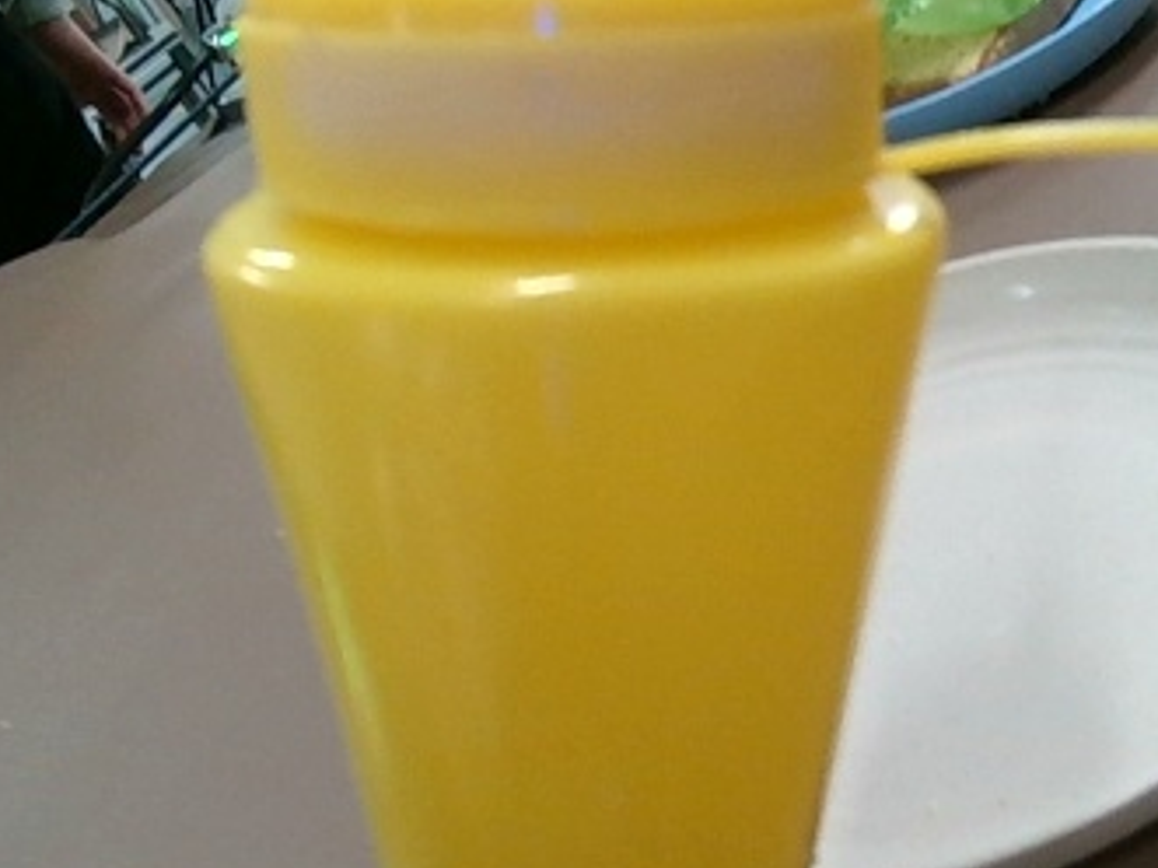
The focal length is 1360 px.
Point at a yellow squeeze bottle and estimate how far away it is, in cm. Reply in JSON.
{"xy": [575, 274], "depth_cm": 6.2}
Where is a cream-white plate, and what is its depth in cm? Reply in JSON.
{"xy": [1156, 449], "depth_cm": 29.5}
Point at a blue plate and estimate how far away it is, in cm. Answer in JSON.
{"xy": [995, 92], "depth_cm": 44.9}
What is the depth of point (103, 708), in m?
0.431
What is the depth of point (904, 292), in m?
0.070
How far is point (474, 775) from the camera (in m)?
0.073
